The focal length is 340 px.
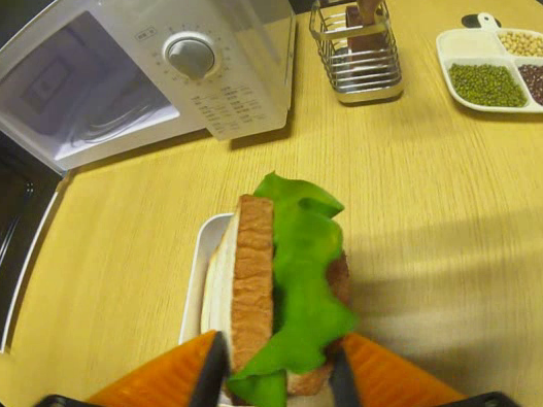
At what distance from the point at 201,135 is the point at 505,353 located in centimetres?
41.5

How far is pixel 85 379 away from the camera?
28.4 centimetres

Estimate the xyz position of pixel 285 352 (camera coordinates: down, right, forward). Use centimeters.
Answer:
(6.1, 0.5, 10.9)

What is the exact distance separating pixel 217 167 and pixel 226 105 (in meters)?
0.087

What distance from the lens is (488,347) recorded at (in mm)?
171

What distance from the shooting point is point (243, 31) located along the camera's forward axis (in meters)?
0.248

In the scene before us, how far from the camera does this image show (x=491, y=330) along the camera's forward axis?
0.177 meters

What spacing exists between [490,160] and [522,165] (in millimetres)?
31

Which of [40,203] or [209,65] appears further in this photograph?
[40,203]

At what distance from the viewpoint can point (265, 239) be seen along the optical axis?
0.137 m

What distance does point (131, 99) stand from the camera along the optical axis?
40.4cm

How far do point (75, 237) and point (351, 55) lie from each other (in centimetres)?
44.2

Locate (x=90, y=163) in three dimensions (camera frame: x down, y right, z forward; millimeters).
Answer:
(-77, -315, 508)

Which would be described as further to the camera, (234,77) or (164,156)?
(164,156)

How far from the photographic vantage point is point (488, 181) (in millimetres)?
232

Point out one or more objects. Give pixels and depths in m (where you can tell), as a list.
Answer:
- white three-compartment dish (516, 72): 0.243 m
- white plate (206, 257)
- microwave (168, 64): 0.258 m
- sandwich (281, 291)
- round light-wood table (486, 231): 0.215 m
- wire metal basket (355, 64)

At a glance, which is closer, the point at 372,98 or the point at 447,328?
the point at 447,328

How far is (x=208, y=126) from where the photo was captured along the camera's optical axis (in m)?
0.337
